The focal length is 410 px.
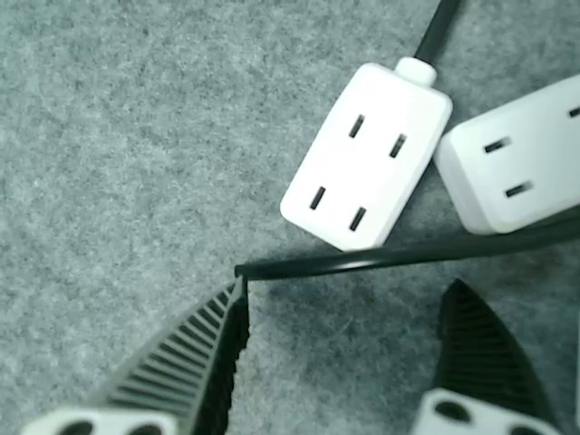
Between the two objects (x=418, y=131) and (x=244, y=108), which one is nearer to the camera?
(x=418, y=131)

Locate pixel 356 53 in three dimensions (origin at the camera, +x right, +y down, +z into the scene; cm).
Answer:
(2.1, -5.2, 12.9)

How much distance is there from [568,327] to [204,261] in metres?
0.111

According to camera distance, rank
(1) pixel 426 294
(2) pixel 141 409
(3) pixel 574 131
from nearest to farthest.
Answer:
(2) pixel 141 409 < (3) pixel 574 131 < (1) pixel 426 294

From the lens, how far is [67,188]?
0.146 meters

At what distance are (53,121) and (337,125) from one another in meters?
0.105

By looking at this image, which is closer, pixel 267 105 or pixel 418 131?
pixel 418 131

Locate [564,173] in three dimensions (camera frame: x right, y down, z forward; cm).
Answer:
(6.6, -1.1, 9.8)

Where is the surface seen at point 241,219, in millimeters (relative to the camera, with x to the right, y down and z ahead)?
(-15, 0, 134)

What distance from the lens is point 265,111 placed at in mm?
133

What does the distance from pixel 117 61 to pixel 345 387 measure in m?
0.133

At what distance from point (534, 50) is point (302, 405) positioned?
5.04 inches

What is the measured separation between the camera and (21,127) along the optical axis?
14.9 centimetres

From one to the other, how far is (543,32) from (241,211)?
105 mm

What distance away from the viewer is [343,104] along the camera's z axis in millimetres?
110

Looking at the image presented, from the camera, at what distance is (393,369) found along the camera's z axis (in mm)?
125

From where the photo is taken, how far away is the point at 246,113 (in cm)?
13.4

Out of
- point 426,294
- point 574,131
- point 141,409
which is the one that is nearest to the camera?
point 141,409

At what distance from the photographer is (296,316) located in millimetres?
131

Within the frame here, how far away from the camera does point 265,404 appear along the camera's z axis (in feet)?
0.435

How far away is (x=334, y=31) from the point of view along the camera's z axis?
13.0 centimetres

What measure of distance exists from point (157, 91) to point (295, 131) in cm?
5.0
